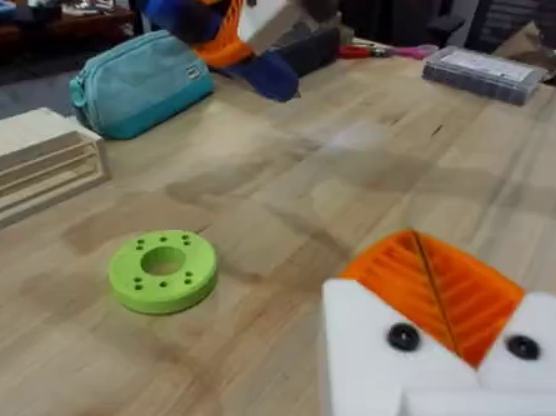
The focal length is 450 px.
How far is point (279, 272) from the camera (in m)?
0.41
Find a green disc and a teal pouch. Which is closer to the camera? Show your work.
Green disc: at (163, 267), depth ≈ 40.2 cm
Teal pouch: at (146, 79), depth ≈ 60.3 cm
Comparison: 40.2 < 60.3
Answer: green disc
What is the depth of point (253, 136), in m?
0.62
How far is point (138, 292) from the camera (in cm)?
35.5
